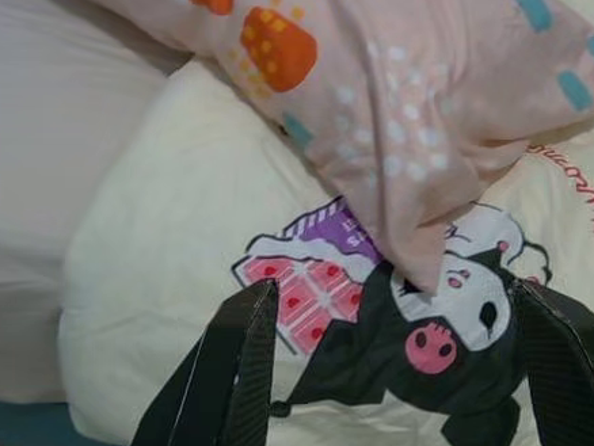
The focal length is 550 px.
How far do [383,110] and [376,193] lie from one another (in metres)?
0.060

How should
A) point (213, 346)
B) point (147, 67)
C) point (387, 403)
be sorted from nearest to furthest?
point (213, 346)
point (387, 403)
point (147, 67)

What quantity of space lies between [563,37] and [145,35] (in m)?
0.446

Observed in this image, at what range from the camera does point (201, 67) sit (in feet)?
1.722

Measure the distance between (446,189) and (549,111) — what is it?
0.206m

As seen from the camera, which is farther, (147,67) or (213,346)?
(147,67)

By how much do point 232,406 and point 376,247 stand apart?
35.0 centimetres

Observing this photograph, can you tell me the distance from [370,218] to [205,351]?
33.2 centimetres

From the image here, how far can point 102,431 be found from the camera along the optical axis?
0.431m

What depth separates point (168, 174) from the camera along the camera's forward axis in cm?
44.8

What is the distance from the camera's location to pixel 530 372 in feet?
0.331

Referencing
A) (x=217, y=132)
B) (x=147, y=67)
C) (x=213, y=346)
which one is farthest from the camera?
(x=147, y=67)

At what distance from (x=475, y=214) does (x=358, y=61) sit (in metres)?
0.163

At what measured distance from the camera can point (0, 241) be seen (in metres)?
0.453

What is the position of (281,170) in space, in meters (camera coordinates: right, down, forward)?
(-0.011, -0.043, 0.457)

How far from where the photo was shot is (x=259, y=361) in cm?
9.5

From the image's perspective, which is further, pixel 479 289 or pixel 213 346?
pixel 479 289

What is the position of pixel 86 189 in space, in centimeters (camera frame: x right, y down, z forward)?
(-17.5, -2.8, 47.8)

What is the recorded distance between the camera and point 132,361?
40.9 cm

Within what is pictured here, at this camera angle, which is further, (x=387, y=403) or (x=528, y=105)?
(x=528, y=105)

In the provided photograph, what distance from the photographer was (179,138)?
46.8cm

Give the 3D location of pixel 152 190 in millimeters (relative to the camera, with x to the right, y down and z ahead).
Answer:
(-111, -25, 439)

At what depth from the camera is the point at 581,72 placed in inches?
21.69
